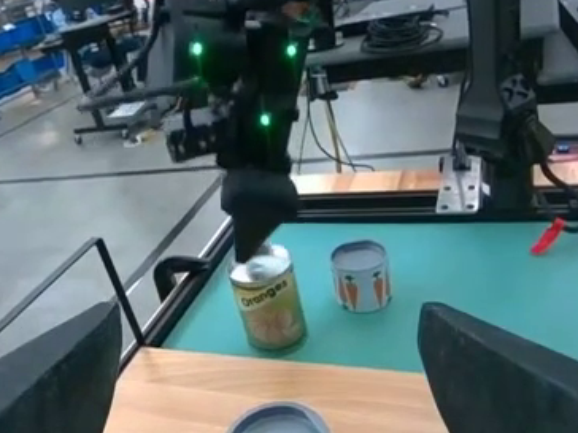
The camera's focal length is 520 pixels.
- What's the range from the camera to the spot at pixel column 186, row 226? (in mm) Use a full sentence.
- From the lens, the spot at pixel column 186, row 226 is about 2768mm away.
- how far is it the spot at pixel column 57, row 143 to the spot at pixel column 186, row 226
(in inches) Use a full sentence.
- The straight-line distance between the spot at pixel column 57, row 143 and the spot at pixel column 186, row 226 is 106.5in.
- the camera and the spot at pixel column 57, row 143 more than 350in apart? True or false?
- false
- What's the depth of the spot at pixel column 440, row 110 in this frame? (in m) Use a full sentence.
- In camera coordinates, the spot at pixel column 440, row 110 has a depth of 3.433m.
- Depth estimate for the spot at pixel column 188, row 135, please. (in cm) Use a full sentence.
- The camera sees the spot at pixel column 188, row 135 at a depth of 43.2cm.
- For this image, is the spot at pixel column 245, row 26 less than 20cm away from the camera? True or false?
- false
